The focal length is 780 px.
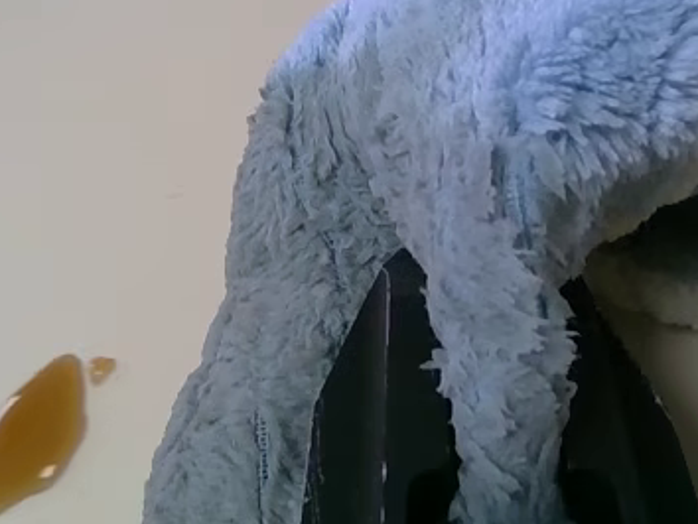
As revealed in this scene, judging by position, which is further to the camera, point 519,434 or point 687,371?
point 687,371

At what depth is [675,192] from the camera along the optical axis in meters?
0.10

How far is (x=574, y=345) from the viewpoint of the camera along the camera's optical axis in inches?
3.30

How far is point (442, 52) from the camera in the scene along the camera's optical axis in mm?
102

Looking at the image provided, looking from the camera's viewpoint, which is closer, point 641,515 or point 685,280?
point 641,515

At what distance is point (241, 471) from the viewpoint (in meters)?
0.12

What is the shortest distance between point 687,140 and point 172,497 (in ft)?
0.29

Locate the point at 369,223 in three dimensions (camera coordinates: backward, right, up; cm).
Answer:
(-11.8, 0.3, 0.6)

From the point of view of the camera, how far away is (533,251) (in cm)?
8.7

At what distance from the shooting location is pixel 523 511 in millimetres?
77

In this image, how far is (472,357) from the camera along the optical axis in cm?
8.4

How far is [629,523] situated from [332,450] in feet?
0.10

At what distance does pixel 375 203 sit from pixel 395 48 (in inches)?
0.92

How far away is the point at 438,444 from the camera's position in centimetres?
8.1

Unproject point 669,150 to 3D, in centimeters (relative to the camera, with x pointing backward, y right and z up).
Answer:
(-9.3, 4.0, 1.4)

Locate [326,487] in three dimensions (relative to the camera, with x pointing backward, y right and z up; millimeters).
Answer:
(-81, -2, -23)

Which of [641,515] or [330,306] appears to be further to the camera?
[330,306]

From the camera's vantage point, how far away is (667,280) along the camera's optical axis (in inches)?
4.59

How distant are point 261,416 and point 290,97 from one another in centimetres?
5.0

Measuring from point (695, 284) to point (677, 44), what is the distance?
0.128 feet

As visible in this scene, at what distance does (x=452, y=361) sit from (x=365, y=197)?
39 mm
